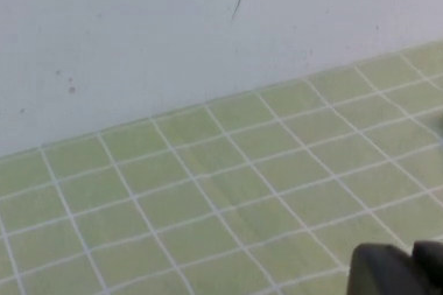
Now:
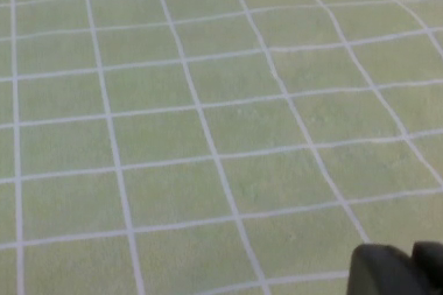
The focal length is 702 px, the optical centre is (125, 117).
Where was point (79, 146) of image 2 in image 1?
out of view
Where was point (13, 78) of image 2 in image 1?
out of view
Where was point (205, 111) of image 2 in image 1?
out of view
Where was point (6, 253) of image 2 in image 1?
out of view
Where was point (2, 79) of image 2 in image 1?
out of view
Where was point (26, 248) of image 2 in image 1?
out of view
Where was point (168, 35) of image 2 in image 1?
out of view
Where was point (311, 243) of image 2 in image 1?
out of view
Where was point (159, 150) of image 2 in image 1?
out of view
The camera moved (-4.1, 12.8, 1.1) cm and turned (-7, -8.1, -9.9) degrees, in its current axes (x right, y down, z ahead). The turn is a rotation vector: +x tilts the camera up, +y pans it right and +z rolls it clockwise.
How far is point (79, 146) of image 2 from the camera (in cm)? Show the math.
In image 1: out of view, so can't triangulate
Estimated depth ≈ 37.2 cm
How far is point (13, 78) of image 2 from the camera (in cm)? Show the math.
In image 1: out of view, so can't triangulate
Estimated depth ≈ 41.8 cm
